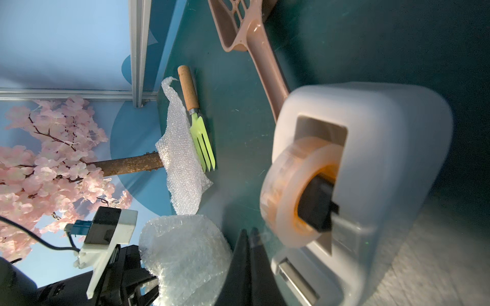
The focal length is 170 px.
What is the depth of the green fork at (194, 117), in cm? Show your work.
Actual span: about 18.6 cm
Edge pixels: (180, 66), (209, 170)
Span in pixels = sqrt((209 - 180)^2 + (170 - 66)^2) = 108 px
Distance from the camera = focal length * actual span / span in pixels = 170 * 18.6 / 108 = 29.3 cm
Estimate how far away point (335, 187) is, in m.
0.070
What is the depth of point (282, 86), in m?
0.121
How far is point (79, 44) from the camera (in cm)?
46.3
